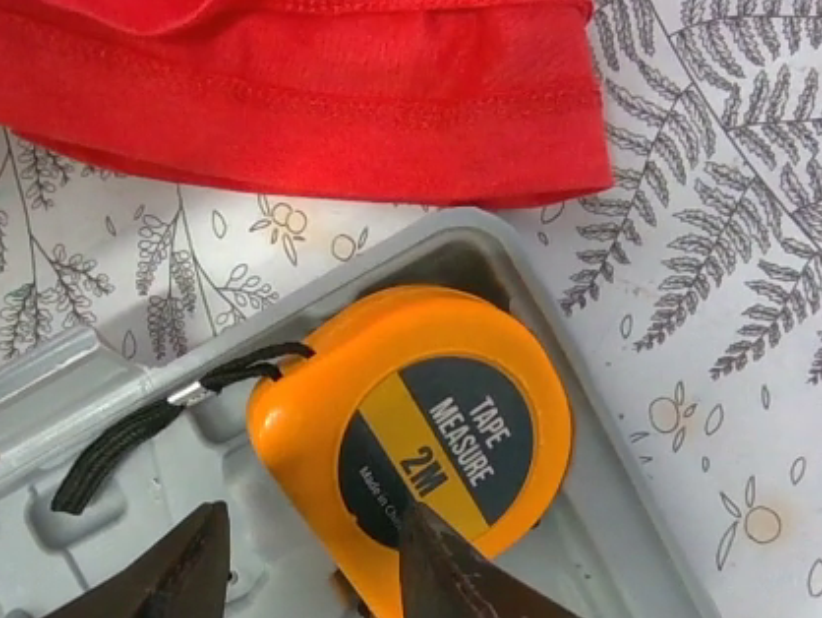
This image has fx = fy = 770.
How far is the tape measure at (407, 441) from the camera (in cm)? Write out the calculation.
Real size ≈ 5.7 cm
Opposite edges: (304, 517), (539, 346)
Size in pixels = √((539 − 304)² + (517 − 346)²) = 291 px
Depth = focal length × real size ÷ size in pixels = 770 × 5.7 ÷ 291 = 15.1 cm
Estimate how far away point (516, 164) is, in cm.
16.4
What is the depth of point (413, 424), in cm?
14.8
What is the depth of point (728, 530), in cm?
17.6
